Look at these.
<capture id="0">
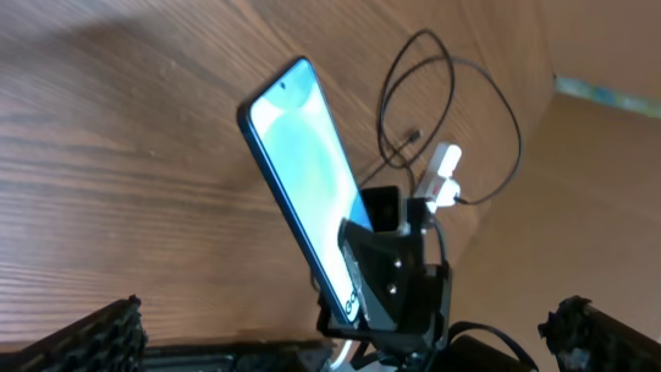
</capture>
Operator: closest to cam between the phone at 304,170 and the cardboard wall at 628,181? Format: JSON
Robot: {"answer": "phone"}
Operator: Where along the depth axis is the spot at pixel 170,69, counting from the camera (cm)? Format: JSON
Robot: {"answer_cm": 33.4}
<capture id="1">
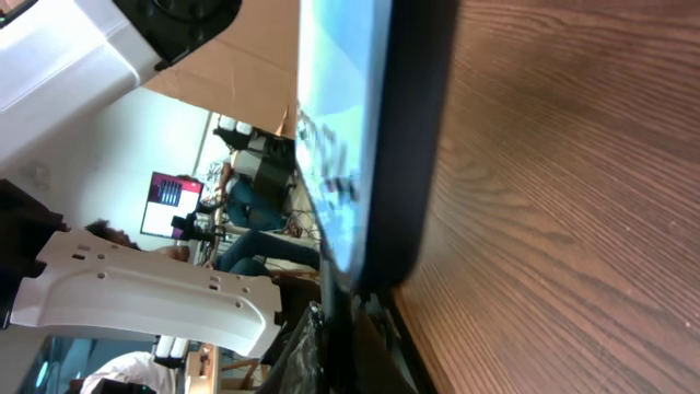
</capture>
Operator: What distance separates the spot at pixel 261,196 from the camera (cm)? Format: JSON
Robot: {"answer_cm": 384.0}
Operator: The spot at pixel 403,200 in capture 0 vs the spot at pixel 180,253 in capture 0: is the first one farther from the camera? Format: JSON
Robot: {"answer": false}
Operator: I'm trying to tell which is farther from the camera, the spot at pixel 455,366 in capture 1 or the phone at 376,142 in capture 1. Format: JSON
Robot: {"answer": "spot at pixel 455,366 in capture 1"}
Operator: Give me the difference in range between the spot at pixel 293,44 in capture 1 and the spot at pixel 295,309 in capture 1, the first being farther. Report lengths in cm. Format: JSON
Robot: {"answer_cm": 40.4}
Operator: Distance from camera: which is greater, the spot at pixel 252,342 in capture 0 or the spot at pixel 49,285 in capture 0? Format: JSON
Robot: {"answer": "spot at pixel 252,342 in capture 0"}
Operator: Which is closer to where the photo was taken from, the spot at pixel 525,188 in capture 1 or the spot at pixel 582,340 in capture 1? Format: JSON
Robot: {"answer": "spot at pixel 582,340 in capture 1"}
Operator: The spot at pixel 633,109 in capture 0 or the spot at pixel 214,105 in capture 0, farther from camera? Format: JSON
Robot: {"answer": "spot at pixel 633,109 in capture 0"}
